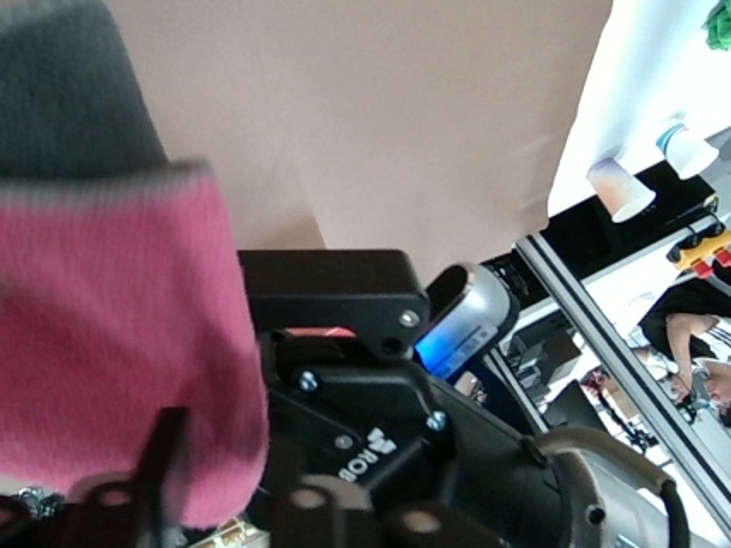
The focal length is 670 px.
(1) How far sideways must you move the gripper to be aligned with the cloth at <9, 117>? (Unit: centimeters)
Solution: left: 5 centimeters
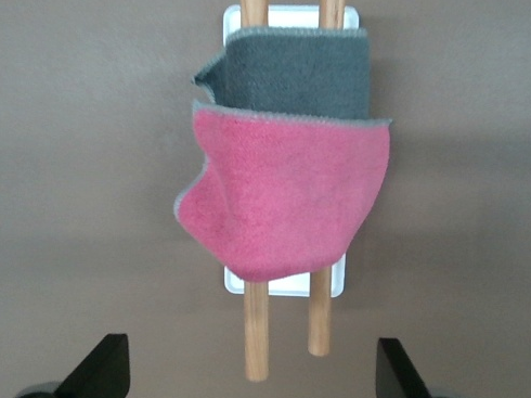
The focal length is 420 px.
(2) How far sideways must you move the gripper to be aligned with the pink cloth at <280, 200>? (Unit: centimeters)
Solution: right: 1 centimeter
